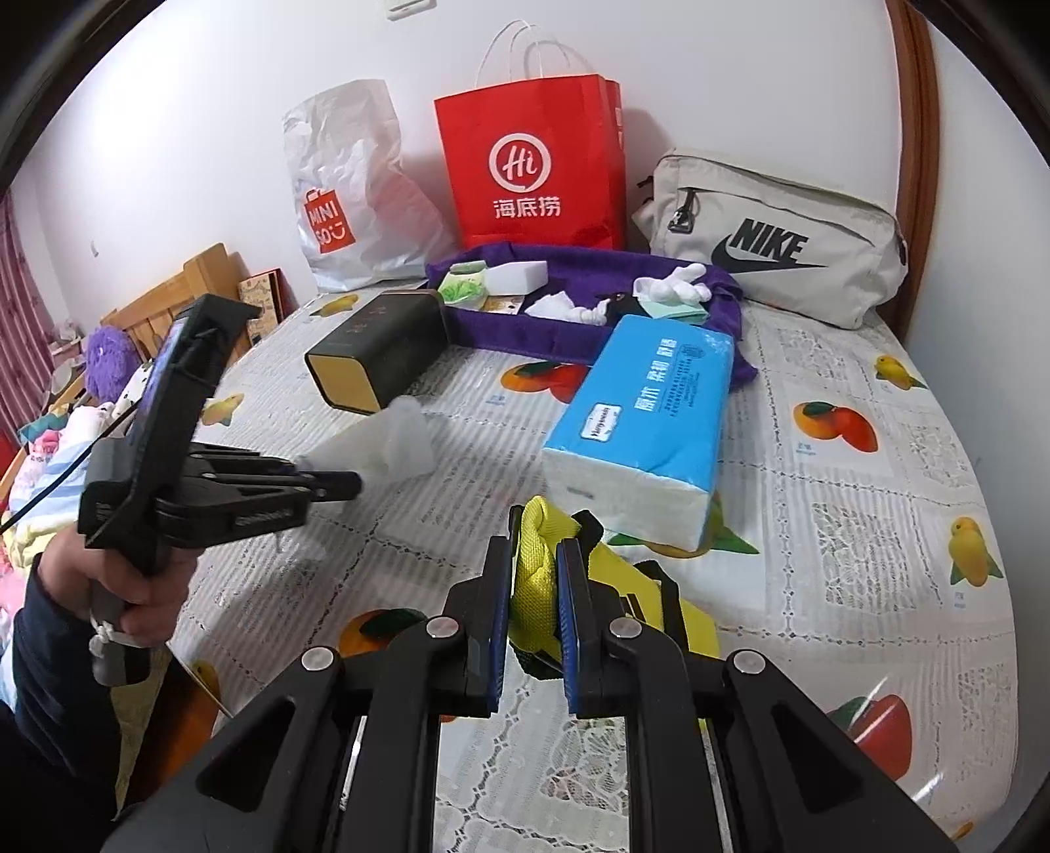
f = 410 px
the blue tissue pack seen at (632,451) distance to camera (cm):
19.3
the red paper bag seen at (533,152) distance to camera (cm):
41.3
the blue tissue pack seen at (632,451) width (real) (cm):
8.3
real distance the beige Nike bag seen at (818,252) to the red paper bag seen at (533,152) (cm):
36.8
